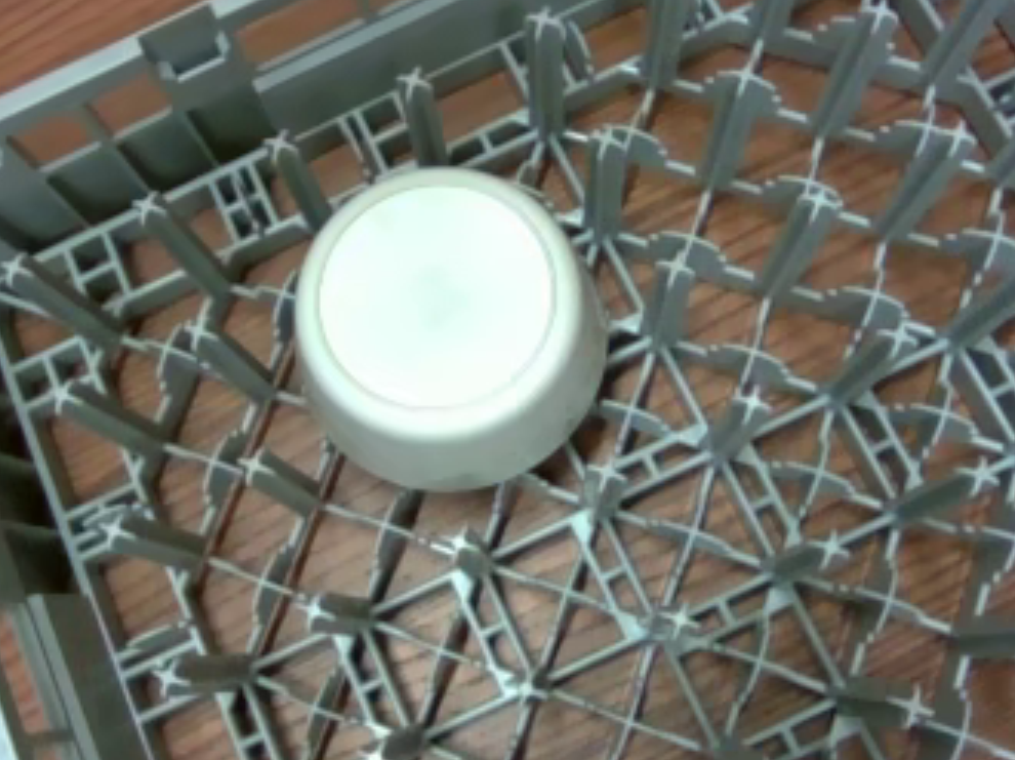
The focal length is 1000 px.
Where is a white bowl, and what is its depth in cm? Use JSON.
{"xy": [450, 318], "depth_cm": 33.4}
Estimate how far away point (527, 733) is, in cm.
39.2
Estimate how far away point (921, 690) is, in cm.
37.7
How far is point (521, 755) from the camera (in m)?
0.391
